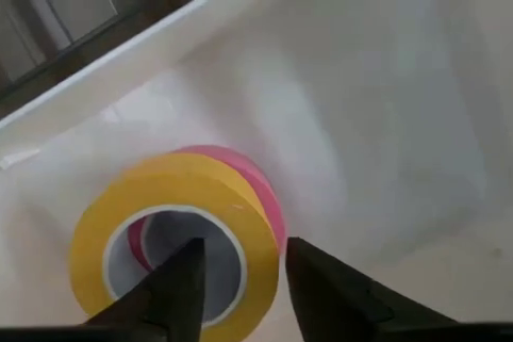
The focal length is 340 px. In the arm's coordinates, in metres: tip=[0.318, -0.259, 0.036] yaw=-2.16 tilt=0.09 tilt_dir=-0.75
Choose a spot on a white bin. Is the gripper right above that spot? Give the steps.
White bin: at (382, 128)
Going straight down, the gripper lands at: (250, 251)
Offset right in the picture ≈ 0.055 m
Offset up in the picture ≈ 0.036 m
Picture right, in the arm's axes = (cos(yaw), sin(yaw)) = (cos(-2.16), sin(-2.16)) = (-0.556, -0.831)
Picture up, in the arm's axes = (-sin(yaw), cos(yaw)) = (0.831, -0.556)
Move = offset right × picture right + offset up × picture up = 0.055 × (-0.556, -0.831) + 0.036 × (0.831, -0.556) = (-0.001, -0.066) m
Goal = tip + move = (0.318, -0.259) + (-0.001, -0.066) = (0.317, -0.325) m
Distance to move = √((-0.001)² + (-0.066)²) = 0.066 m
Lined up (within 0.02 m)? 0.066 ≥ 0.02, so no
